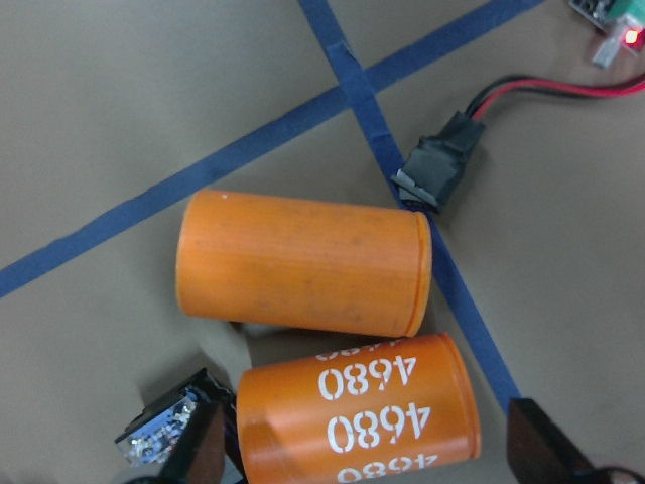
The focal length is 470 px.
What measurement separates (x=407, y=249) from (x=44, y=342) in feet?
0.52

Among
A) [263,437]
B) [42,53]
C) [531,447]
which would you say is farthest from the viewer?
[42,53]

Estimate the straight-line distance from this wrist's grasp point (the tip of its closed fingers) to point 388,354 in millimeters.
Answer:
21

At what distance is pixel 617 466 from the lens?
0.21 meters

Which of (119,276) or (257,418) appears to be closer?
(257,418)

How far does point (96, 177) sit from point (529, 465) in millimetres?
183

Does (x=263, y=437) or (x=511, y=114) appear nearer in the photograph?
(x=263, y=437)

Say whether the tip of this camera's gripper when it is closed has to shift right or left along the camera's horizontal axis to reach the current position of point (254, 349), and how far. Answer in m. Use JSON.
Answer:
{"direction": "left", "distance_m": 0.042}

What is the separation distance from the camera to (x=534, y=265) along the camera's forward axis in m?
0.20

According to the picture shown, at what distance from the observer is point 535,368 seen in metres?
0.20

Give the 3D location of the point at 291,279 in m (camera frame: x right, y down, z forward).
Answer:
(-0.011, 0.012, 0.150)

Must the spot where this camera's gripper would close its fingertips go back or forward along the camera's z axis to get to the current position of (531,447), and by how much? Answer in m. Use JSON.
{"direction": "back", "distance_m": 0.033}

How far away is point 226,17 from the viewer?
0.18 m

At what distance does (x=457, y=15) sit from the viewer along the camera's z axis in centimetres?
18.2

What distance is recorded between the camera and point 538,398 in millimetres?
202

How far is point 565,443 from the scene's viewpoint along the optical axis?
0.12m

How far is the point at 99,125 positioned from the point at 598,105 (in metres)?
0.20

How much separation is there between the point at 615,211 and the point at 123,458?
0.769 ft

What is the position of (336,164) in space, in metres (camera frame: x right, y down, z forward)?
(0.004, -0.032, 0.189)

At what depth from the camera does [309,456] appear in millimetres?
156

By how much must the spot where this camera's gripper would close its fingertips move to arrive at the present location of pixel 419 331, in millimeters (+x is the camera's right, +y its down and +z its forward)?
(28, -20, 39)

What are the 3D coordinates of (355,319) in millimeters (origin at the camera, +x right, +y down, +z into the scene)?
(10, 25, 153)

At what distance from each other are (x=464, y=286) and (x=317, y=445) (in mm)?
88

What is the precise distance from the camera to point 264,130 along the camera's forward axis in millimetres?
187

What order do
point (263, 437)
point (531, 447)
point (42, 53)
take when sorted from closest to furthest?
point (531, 447), point (263, 437), point (42, 53)

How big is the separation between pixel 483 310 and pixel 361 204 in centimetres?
6.8
